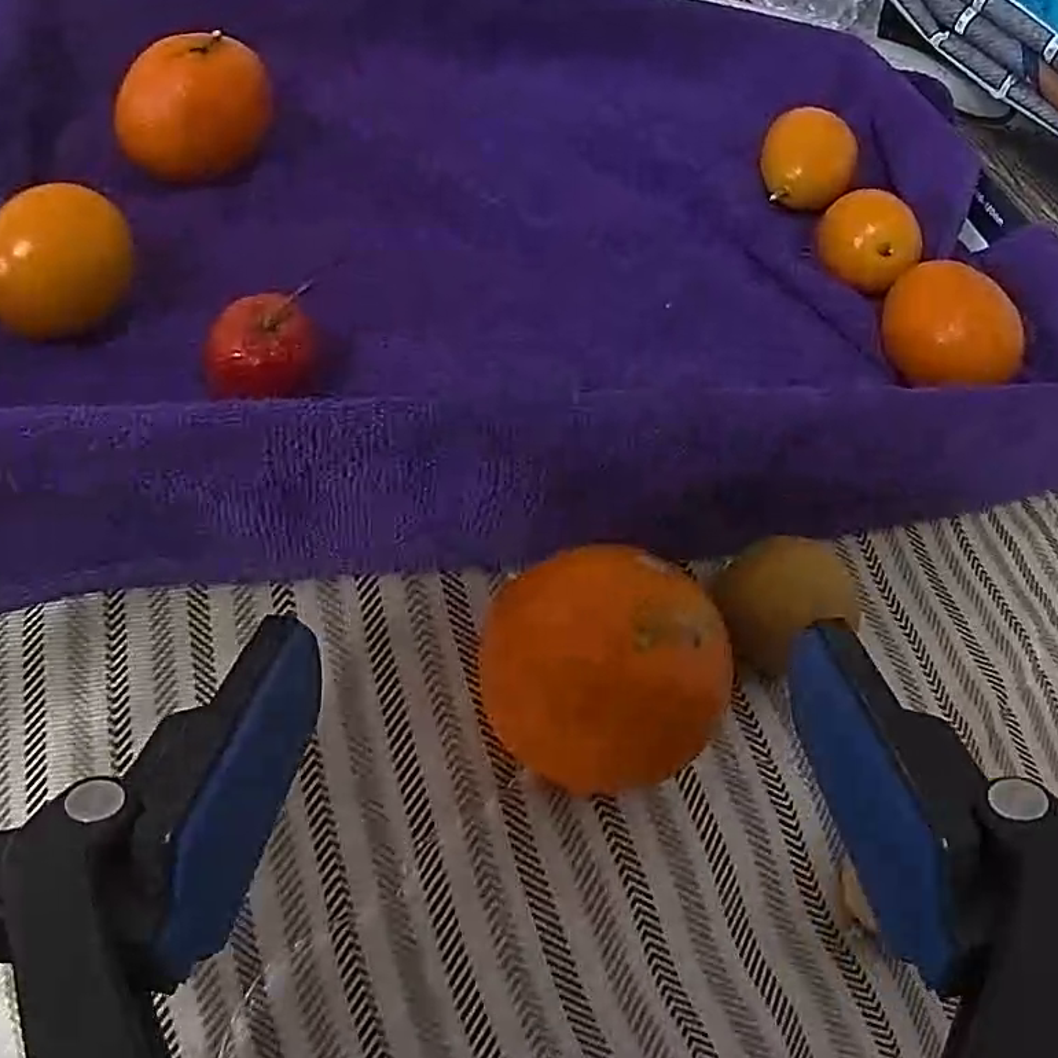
In the camera view, does sliding the green-brown fruit at [782, 594] toward the large orange at [606, 669] mean moving it left or right? Format: JSON
Answer: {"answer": "left"}
Suppose an object were set at the exact midpoint of the green-brown fruit at [782, 594] and the large orange at [606, 669]. Would it show up left of the green-brown fruit at [782, 594] in the image? Format: JSON
Answer: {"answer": "yes"}
